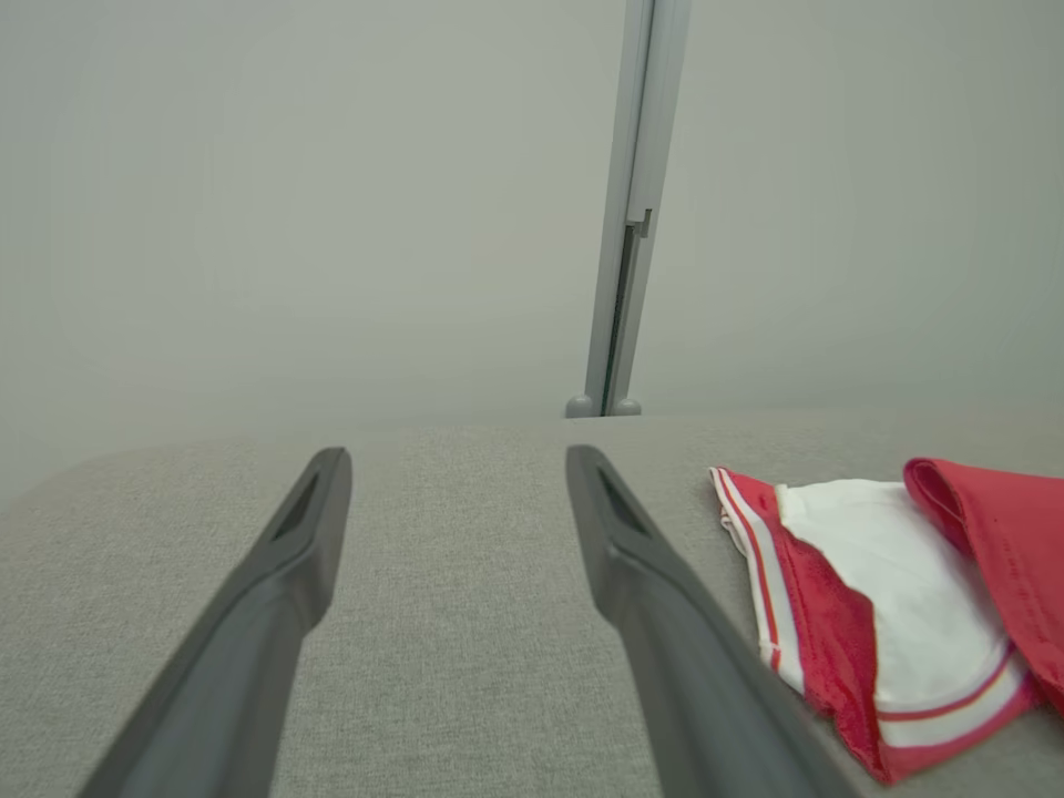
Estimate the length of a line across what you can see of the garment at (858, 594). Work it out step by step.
Physical size ≈ 12.5 cm
Endpoints: (804, 488), (943, 758)
Apparent size = sqrt((943 - 804)^2 + (758 - 488)^2) = 304 px
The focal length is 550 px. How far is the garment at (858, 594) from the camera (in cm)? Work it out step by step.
Depth = focal length * physical size / apparent size = 550 * 12.5 / 304 = 22.6 cm
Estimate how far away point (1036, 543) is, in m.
0.231
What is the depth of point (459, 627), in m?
0.265
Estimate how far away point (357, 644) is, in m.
0.259
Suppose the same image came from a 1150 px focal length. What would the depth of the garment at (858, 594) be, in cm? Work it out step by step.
Depth = focal length * physical size / apparent size = 1150 * 12.5 / 304 = 47.3 cm
